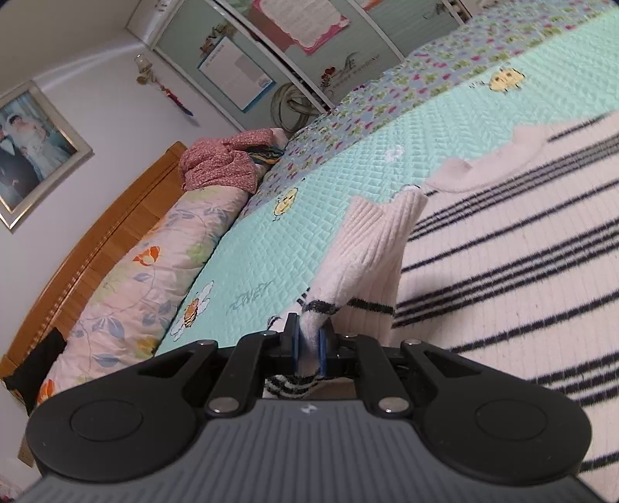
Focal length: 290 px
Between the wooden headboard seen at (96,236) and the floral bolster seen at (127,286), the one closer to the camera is the floral bolster.
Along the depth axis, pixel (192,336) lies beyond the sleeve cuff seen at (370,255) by 0.45 m.
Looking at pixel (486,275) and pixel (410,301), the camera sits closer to pixel (486,275).
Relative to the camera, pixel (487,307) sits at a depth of 0.16 m.
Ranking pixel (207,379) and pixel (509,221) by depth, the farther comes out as pixel (509,221).
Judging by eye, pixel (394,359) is 0.08 m from the camera.
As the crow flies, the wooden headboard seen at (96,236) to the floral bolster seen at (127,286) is 0.66 m.
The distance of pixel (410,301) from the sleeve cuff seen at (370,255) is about 0.12 m.
